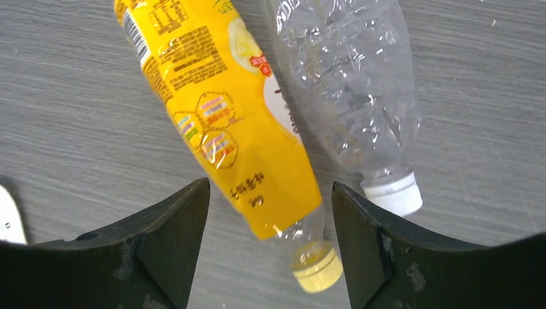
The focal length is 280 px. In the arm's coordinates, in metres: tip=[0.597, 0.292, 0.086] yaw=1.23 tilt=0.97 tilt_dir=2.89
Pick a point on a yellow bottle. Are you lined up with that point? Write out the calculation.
Yellow bottle: at (219, 116)
Spot straight below the gripper: (271, 186)
Offset right in the image ≈ -0.029 m
Offset up in the image ≈ 0.040 m
Image right, in the arm's axes = (cos(yaw), sin(yaw)) = (cos(1.23), sin(1.23)) = (0.334, 0.942)
Image up, in the arm's axes = (-sin(yaw), cos(yaw)) = (-0.942, 0.334)
Move = offset right · image right + offset up · image up = -0.029 · (0.334, 0.942) + 0.040 · (-0.942, 0.334) = (-0.047, -0.014) m
Goal = tip + move = (0.597, 0.292) + (-0.047, -0.014) = (0.550, 0.278) m
Length of the move = √((-0.047)² + (-0.014)²) = 0.049 m
Lined up (within 0.02 m)? 0.049 ≥ 0.02, so no
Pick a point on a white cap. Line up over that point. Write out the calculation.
White cap: at (393, 193)
Spot straight below the gripper: (271, 186)
Offset right in the image ≈ 0.070 m
Offset up in the image ≈ -0.004 m
Image right, in the arm's axes = (cos(yaw), sin(yaw)) = (cos(1.23), sin(1.23)) = (0.334, 0.942)
Image up, in the arm's axes = (-sin(yaw), cos(yaw)) = (-0.942, 0.334)
Move = offset right · image right + offset up · image up = 0.070 · (0.334, 0.942) + (-0.004) · (-0.942, 0.334) = (0.027, 0.065) m
Goal = tip + move = (0.597, 0.292) + (0.027, 0.065) = (0.624, 0.357) m
Length of the move = √(0.027² + 0.065²) = 0.070 m
Lined up already (within 0.02 m)? 0.070 ≥ 0.02, so no
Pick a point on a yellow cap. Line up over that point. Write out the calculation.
Yellow cap: at (315, 266)
Spot straight below the gripper: (271, 186)
Offset right in the image ≈ 0.026 m
Offset up in the image ≈ -0.048 m
Image right, in the arm's axes = (cos(yaw), sin(yaw)) = (cos(1.23), sin(1.23)) = (0.334, 0.942)
Image up, in the arm's axes = (-sin(yaw), cos(yaw)) = (-0.942, 0.334)
Move = offset right · image right + offset up · image up = 0.026 · (0.334, 0.942) + (-0.048) · (-0.942, 0.334) = (0.054, 0.008) m
Goal = tip + move = (0.597, 0.292) + (0.054, 0.008) = (0.651, 0.300) m
Length of the move = √(0.054² + 0.008²) = 0.055 m
Lined up already (within 0.02 m)? 0.055 ≥ 0.02, so no
